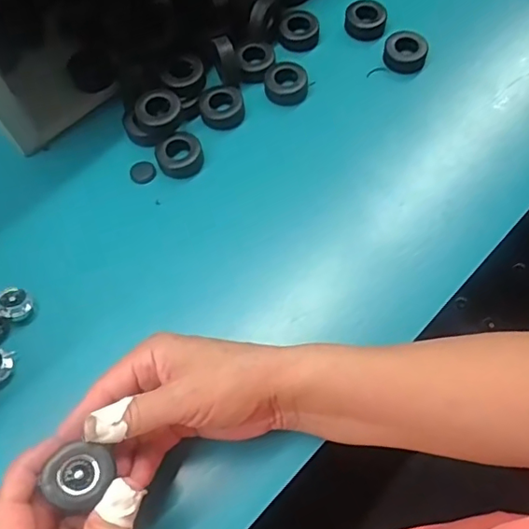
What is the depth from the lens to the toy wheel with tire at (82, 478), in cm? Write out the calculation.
Edges: (39, 477), (116, 477)
Actual size parallel to the image plane: about 4.2 cm
Size in the image = 116 - 39 = 77 px
Focal length: about 550 px
Depth = focal length * actual size / size in the image = 550 * 4.2 / 77 = 30.0 cm
